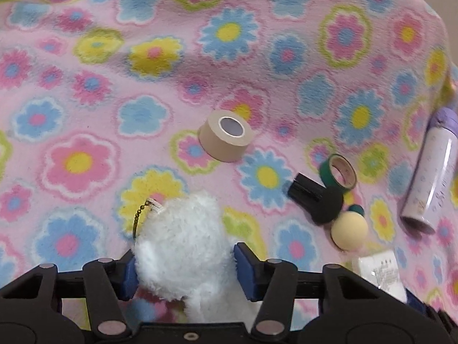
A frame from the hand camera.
### On the screen, to get to the black sponge applicator seen at (319, 199), which vertical direction does the beige tape roll seen at (225, 135) need to take?
down

### If the fingers spread to 7 cm, is the beige tape roll seen at (225, 135) narrow enough for them? Answer yes or no.
yes

### Moving the white plush toy horizontally to reach the green tape roll seen at (337, 175): right or left?
right

### To get to the beige tape roll seen at (225, 135), must the yellow sponge applicator seen at (349, 231) move right or left in the picture?
left

### Which way along the image's horizontal axis does the black sponge applicator seen at (319, 199) need to go to meet the beige tape roll seen at (225, 135)? Reply with left or right.
left

### With the yellow sponge applicator seen at (349, 231) as the destination, does the white plush toy travel closer to the camera or farther from the camera?
farther

